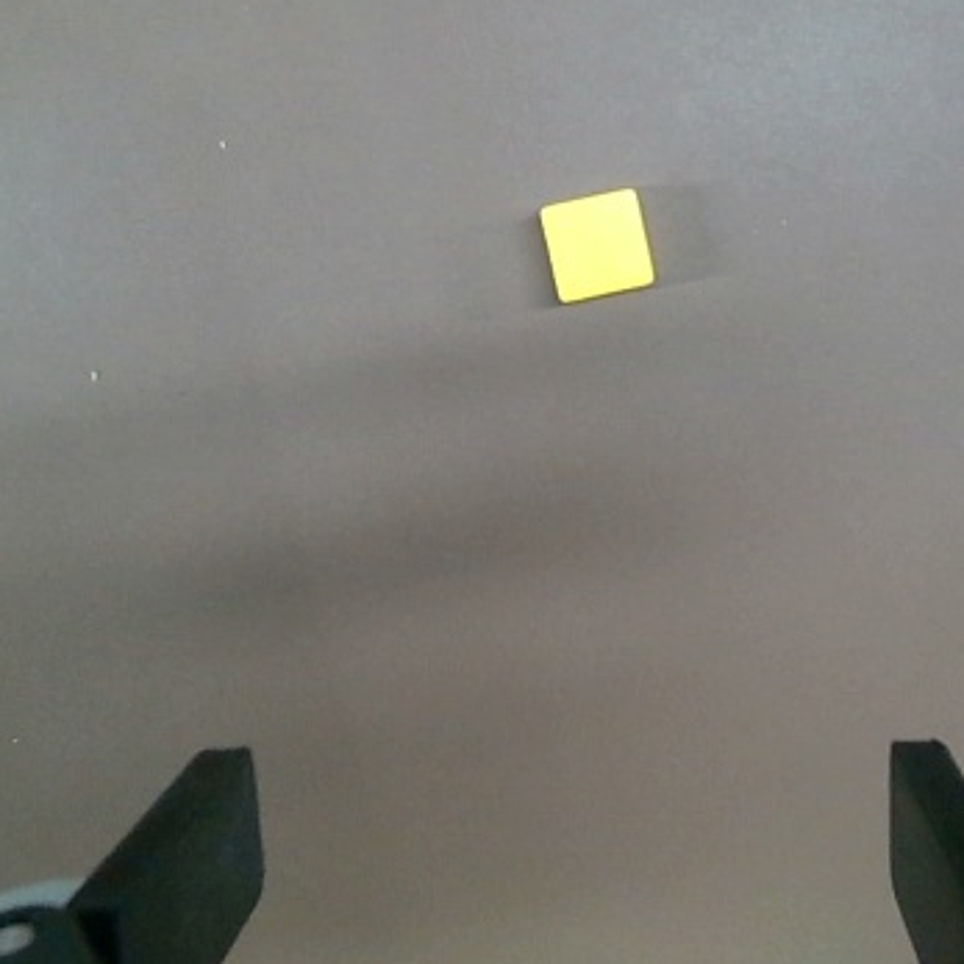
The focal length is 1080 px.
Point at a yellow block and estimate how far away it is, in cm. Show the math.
Location: (598, 248)
Edges: (587, 198), (608, 293)
Size in pixels = sqrt((608 - 587)^2 + (293 - 198)^2) = 97 px
Actual size: about 5.0 cm
Depth = focal length * actual size / size in pixels = 1080 * 5.0 / 97 = 55.7 cm
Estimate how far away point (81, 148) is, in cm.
59.5
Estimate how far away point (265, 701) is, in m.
0.650
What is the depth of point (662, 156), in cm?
58.9
